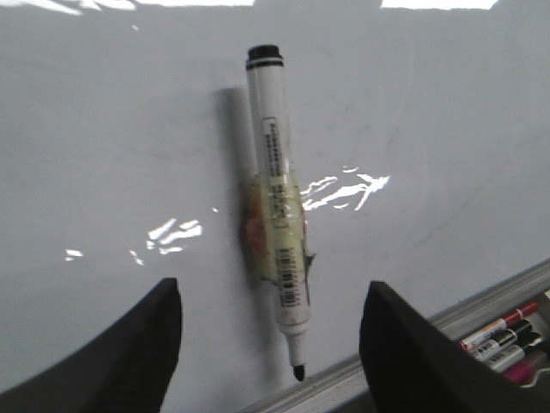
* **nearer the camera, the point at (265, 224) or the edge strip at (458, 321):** point at (265, 224)
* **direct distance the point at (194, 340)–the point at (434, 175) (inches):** 6.3
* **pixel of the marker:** (277, 228)
